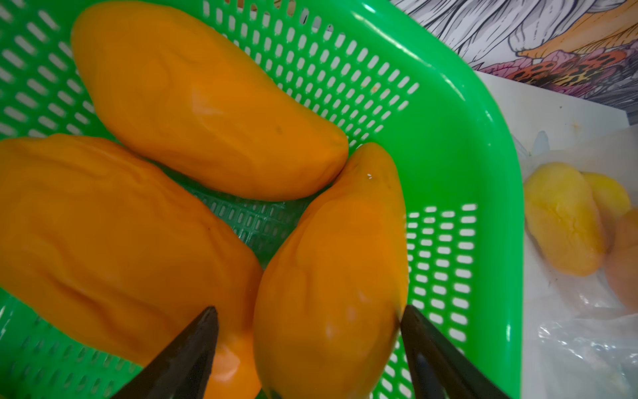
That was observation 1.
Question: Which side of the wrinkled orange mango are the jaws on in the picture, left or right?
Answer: right

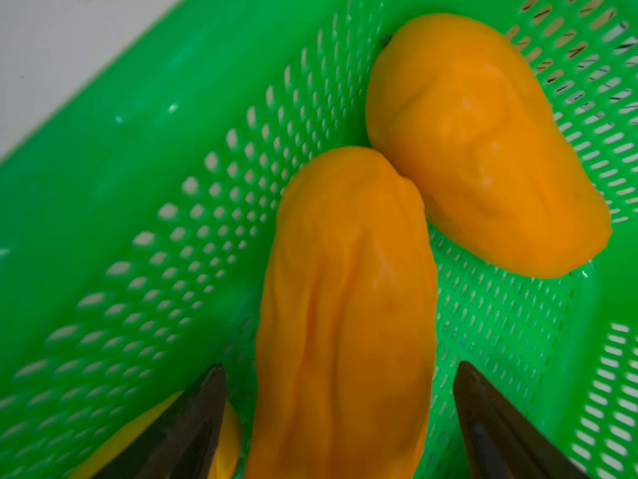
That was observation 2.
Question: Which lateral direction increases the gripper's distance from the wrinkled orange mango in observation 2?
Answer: left

